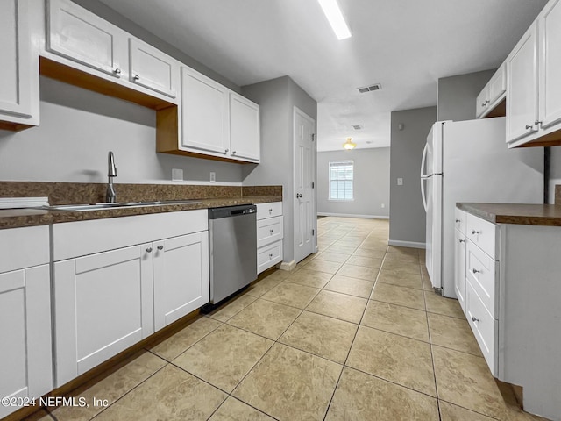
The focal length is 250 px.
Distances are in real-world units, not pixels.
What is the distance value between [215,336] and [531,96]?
2527mm

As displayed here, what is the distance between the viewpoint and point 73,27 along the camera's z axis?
1.42m

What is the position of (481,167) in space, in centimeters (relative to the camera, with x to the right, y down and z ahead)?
(173, -37, 211)

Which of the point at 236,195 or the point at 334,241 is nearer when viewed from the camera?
the point at 236,195

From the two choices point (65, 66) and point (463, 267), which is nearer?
point (65, 66)

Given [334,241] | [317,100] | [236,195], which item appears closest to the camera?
[236,195]

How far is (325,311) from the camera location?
2025 millimetres

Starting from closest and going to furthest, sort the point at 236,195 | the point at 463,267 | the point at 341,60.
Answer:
the point at 463,267, the point at 341,60, the point at 236,195

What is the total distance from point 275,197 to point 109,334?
1.97 meters

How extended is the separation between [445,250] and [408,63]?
6.79ft

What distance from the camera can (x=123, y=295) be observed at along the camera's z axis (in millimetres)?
1335

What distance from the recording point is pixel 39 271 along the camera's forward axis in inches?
40.4

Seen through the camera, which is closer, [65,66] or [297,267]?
[65,66]

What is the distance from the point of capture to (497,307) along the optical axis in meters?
1.14

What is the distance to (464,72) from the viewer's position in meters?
2.89

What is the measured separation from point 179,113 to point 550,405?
2.82 meters

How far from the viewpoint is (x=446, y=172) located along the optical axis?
7.34ft

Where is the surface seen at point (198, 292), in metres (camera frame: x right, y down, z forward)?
(-0.62, 0.62, 1.84)

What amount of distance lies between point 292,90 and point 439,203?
2.10 metres

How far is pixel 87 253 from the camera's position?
46.5 inches

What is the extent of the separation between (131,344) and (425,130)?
4889 millimetres

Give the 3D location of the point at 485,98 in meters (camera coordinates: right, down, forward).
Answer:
(2.06, -1.12, 2.47)

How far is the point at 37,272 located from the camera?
1020 millimetres
